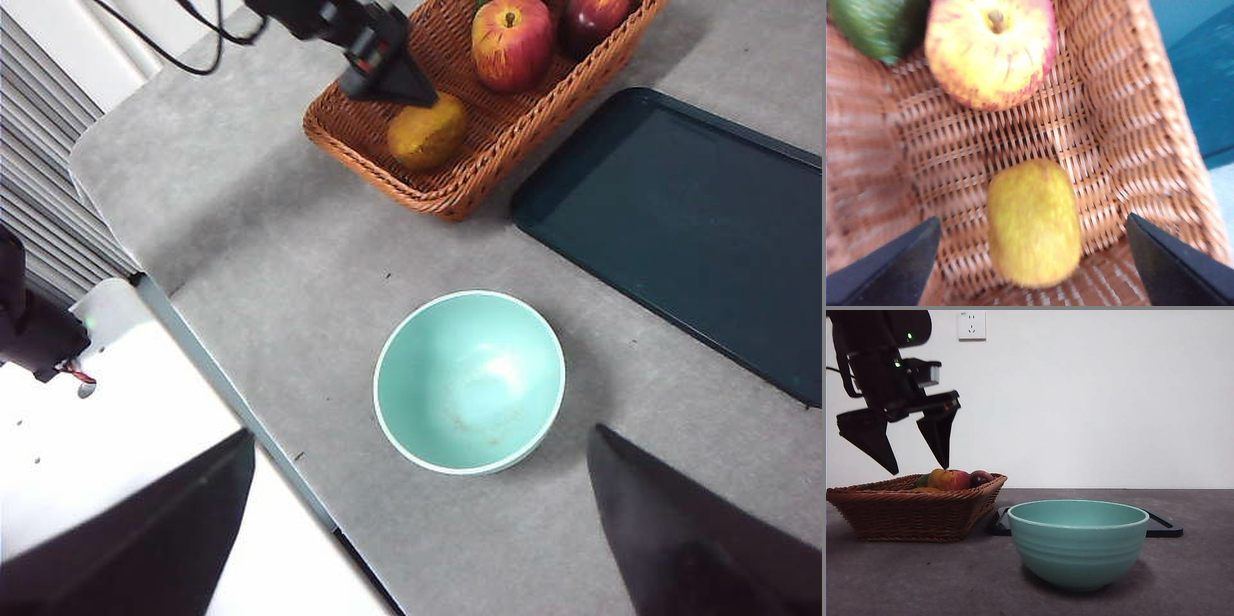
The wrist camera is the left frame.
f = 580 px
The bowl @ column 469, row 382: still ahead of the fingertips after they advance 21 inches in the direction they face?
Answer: no
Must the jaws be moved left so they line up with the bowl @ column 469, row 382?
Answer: no
